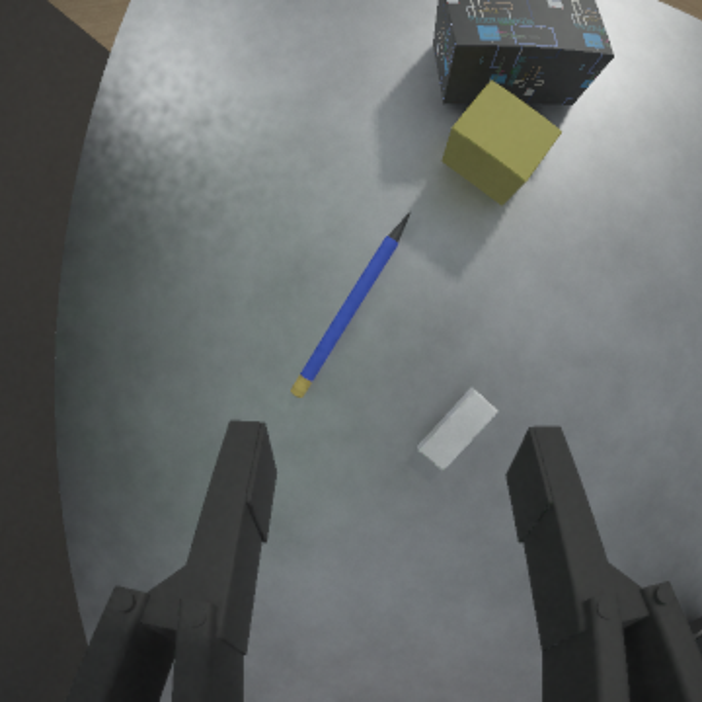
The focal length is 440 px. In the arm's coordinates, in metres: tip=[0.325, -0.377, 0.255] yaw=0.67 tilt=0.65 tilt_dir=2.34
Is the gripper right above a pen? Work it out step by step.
Pen: at (348, 311)
Where the gripper would land if lowered vertically: (396, 365)
Gap right in the picture: about -0.032 m
Gap up in the picture: about 0.035 m
Picture right, in the arm's axes = (cos(yaw), sin(yaw)) = (cos(0.67), sin(0.67)) = (0.784, 0.621)
Picture up, in the arm's axes = (-sin(yaw), cos(yaw)) = (-0.621, 0.784)
Move = gap right * picture right + gap up * picture up = -0.032 * (0.784, 0.621) + 0.035 * (-0.621, 0.784) = (-0.047, 0.008) m
New position = tip + move = (0.325, -0.377) + (-0.047, 0.008) = (0.278, -0.369) m
Length of the move = sqrt((-0.047)^2 + 0.008^2) = 0.048 m
Lined up (within 0.02 m)? 0.048 >= 0.02, so no
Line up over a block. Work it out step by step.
Block: at (457, 429)
Where the gripper would land if lowered vertically: (396, 365)
Gap right in the picture: about 0.042 m
Gap up in the picture: about -0.039 m
Picture right, in the arm's axes = (cos(yaw), sin(yaw)) = (cos(0.67), sin(0.67)) = (0.784, 0.621)
Picture up, in the arm's axes = (-sin(yaw), cos(yaw)) = (-0.621, 0.784)
Move = gap right * picture right + gap up * picture up = 0.042 * (0.784, 0.621) + (-0.039) * (-0.621, 0.784) = (0.057, -0.004) m
New position = tip + move = (0.325, -0.377) + (0.057, -0.004) = (0.382, -0.381) m
Length of the move = sqrt(0.057^2 + (-0.004)^2) = 0.057 m
Lined up to begin with (within 0.02 m)? 0.057 >= 0.02, so no
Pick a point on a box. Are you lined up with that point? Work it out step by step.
Box: at (519, 49)
Where the gripper would land if lowered vertically: (396, 365)
Gap right in the picture: about 0.068 m
Gap up in the picture: about 0.190 m
Picture right, in the arm's axes = (cos(yaw), sin(yaw)) = (cos(0.67), sin(0.67)) = (0.784, 0.621)
Picture up, in the arm's axes = (-sin(yaw), cos(yaw)) = (-0.621, 0.784)
Move = gap right * picture right + gap up * picture up = 0.068 * (0.784, 0.621) + 0.190 * (-0.621, 0.784) = (-0.065, 0.191) m
New position = tip + move = (0.325, -0.377) + (-0.065, 0.191) = (0.260, -0.186) m
Length of the move = sqrt((-0.065)^2 + 0.191^2) = 0.202 m
Lined up (within 0.02 m)? 0.202 >= 0.02, so no
